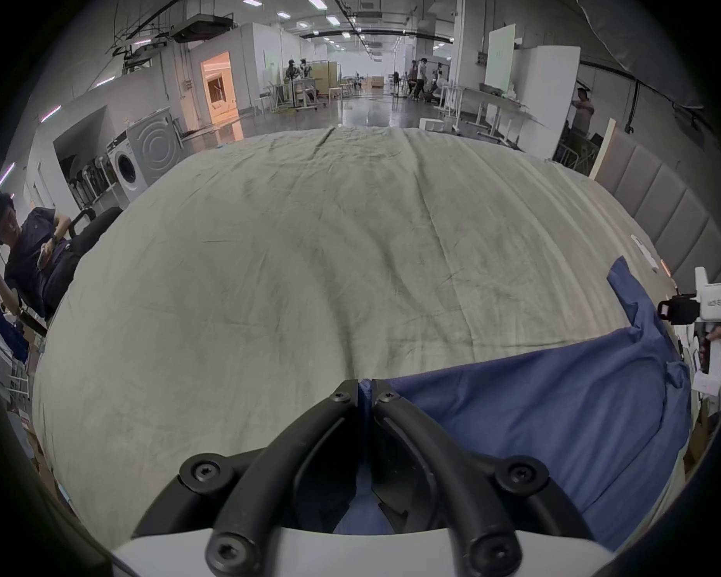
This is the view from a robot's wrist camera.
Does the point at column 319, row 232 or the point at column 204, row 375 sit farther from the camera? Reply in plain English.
The point at column 319, row 232 sits farther back.

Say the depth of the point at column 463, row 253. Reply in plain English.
Somewhere near 0.241 m.

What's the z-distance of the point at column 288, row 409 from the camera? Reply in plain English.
About 0.145 m from the camera.

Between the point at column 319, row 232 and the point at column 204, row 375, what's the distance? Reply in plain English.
Around 0.202 m, point to point.

